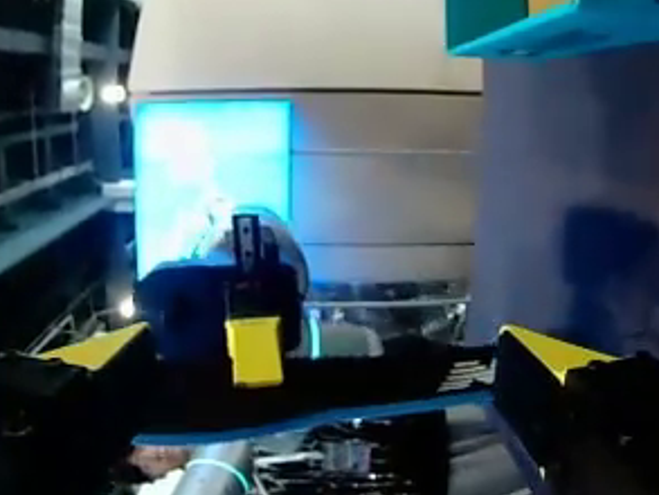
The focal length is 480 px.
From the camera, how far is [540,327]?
2.165 feet

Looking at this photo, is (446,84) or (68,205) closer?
(446,84)

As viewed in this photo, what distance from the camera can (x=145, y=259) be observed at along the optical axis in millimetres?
1880

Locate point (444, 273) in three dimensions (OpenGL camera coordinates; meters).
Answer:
(0.589, -0.144, -2.406)

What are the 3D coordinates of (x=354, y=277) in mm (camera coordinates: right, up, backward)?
(124, -154, -2383)

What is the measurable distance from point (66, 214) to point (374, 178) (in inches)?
176.27

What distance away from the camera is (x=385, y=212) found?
2.19 meters

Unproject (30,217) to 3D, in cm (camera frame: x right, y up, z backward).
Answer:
(-351.7, 21.4, -479.7)

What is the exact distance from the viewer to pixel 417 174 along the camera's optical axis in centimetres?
207.1

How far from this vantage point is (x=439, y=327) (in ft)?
7.65

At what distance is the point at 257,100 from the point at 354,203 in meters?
0.65

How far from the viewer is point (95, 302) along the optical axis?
19.107ft

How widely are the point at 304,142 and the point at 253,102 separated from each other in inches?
11.07

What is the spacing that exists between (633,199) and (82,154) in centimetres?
650.7

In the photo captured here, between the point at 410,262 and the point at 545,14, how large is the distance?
2.07m

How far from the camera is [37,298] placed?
16.094 ft

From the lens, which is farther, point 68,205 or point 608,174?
point 68,205

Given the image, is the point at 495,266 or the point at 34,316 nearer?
the point at 495,266

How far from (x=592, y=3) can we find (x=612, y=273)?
1.030 feet

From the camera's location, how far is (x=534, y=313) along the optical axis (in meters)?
0.68

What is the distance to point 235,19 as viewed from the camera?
1.84 metres

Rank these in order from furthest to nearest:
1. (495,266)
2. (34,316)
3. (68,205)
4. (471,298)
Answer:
(68,205)
(34,316)
(471,298)
(495,266)

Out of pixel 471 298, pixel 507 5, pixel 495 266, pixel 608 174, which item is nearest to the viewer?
pixel 608 174
